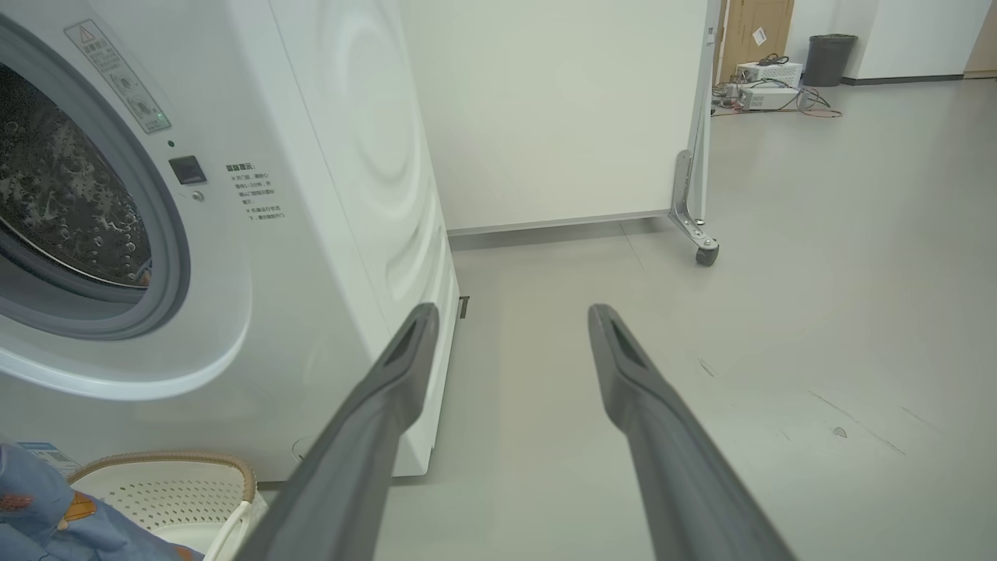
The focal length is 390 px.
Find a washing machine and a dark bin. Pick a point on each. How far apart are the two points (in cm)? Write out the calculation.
Washing machine: at (227, 250), depth: about 33.1 cm
Dark bin: at (829, 53), depth: about 284.5 cm
Gap in the image plane: about 343.3 cm
Depth gap = 284.5 - 33.1 = 251.4 cm
Total distance = sqrt(gap in the image plane^2 + depth gap^2) = sqrt(343.3^2 + 251.4^2) = 425.5 cm
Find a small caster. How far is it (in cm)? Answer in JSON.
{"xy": [704, 254], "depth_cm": 90.8}
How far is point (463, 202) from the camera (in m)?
1.007
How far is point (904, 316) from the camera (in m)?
0.692
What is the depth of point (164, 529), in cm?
48.5
